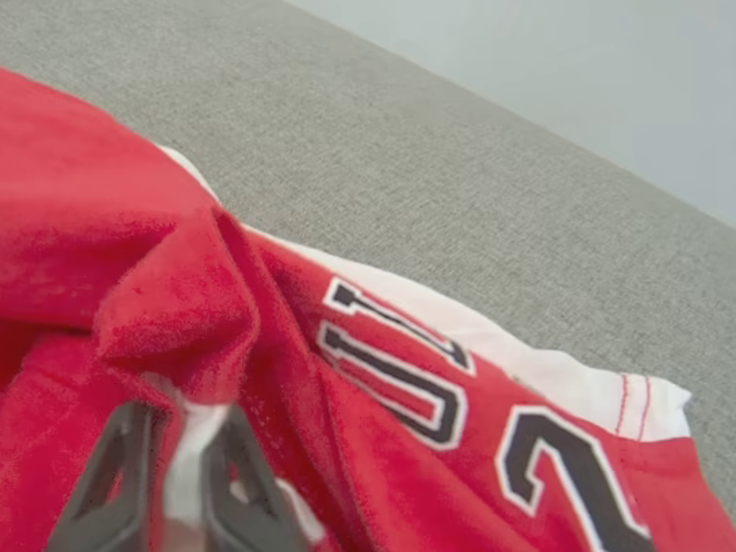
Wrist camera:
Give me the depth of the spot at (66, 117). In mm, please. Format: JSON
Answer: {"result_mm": 153}
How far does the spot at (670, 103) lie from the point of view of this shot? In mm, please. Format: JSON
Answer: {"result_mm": 494}
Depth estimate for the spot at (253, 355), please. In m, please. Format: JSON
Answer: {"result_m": 0.116}
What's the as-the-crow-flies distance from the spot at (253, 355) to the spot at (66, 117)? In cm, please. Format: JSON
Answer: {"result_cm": 8.2}
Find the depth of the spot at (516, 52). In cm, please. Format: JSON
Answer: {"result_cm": 52.8}
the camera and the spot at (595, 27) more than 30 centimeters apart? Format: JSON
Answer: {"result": true}
